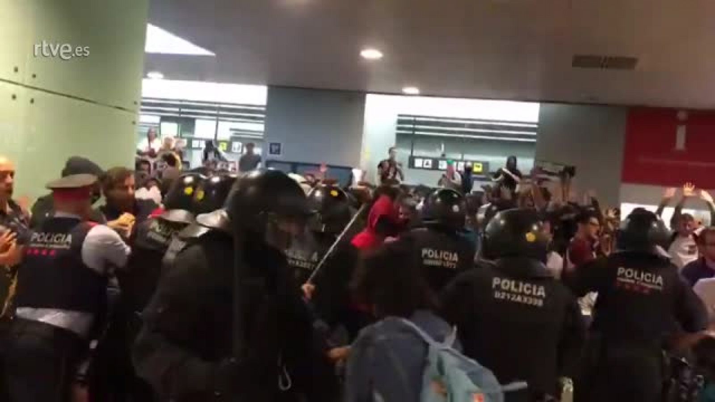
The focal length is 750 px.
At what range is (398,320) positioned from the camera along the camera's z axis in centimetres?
262

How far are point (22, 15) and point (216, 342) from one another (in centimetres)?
330

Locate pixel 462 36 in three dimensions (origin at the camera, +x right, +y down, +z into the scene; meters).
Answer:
(1.18, -1.85, 8.38)

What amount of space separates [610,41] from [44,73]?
19.1ft

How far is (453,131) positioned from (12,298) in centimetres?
1443

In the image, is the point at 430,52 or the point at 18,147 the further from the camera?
the point at 430,52

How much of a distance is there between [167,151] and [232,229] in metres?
8.03

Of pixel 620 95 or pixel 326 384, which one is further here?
pixel 620 95

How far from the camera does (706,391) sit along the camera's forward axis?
3.21 m

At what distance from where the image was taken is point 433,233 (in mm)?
4500

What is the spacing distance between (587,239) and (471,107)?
10577mm

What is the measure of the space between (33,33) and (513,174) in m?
4.95

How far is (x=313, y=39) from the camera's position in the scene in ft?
30.3

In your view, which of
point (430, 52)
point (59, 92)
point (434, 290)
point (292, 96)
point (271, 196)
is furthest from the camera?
point (292, 96)

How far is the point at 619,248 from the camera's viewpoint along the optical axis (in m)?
4.29

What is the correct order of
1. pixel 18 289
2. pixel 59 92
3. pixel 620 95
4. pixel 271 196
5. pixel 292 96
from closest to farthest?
pixel 271 196 → pixel 18 289 → pixel 59 92 → pixel 620 95 → pixel 292 96

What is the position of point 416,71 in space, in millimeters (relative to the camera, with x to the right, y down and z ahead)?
(878, -1925, 11055)

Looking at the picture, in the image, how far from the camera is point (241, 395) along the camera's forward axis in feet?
6.68

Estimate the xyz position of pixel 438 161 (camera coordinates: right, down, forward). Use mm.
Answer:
(1841, -908, 16922)

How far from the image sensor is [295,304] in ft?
7.37

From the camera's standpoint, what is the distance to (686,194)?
7.12 meters

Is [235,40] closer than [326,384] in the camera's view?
No

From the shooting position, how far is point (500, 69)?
407 inches
